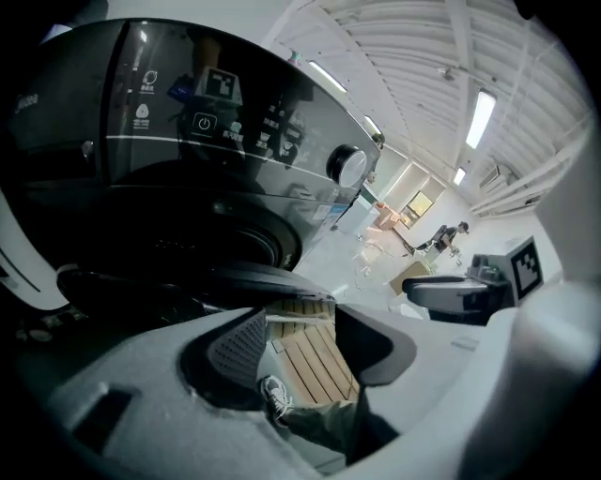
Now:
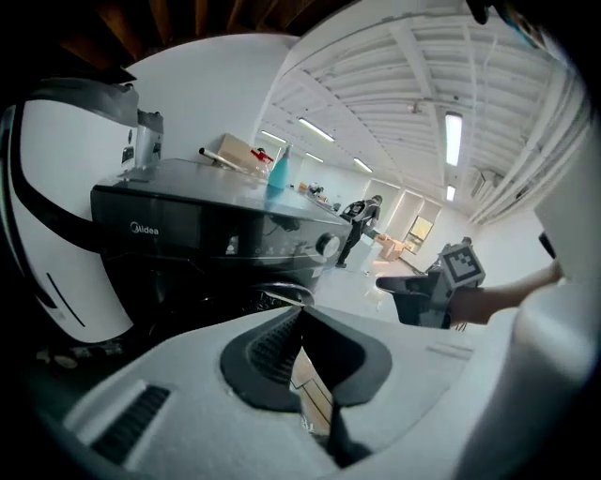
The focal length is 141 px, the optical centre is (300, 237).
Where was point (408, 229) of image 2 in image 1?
[406, 202]
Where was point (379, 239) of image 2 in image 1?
[377, 206]
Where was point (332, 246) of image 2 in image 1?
[355, 166]
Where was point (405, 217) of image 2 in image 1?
[406, 189]
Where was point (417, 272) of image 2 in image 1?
[408, 247]
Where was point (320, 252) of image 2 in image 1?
[334, 176]
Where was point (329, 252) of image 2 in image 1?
[347, 178]
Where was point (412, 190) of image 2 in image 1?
[420, 164]
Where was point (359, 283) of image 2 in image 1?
[350, 246]
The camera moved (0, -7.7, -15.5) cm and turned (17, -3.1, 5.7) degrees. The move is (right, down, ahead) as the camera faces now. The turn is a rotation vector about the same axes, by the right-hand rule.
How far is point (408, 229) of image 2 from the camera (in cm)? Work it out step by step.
Same point in image 1: (406, 202)
Lens distortion: too large to triangulate
Estimated depth ~ 484.3 cm
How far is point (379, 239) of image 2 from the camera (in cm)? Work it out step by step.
Same point in image 1: (377, 206)
Lens distortion: too large to triangulate
Estimated depth ~ 444.1 cm
